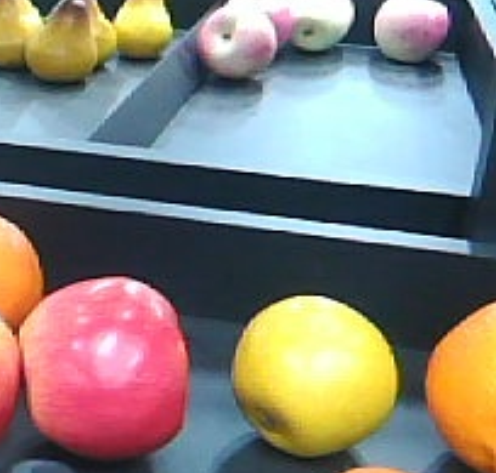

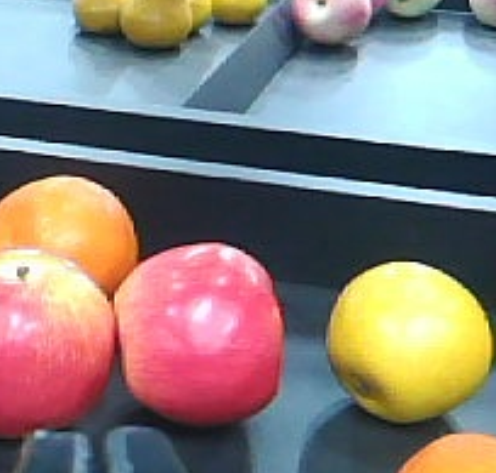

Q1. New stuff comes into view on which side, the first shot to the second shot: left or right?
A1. Left

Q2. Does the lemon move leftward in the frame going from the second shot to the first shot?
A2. Yes

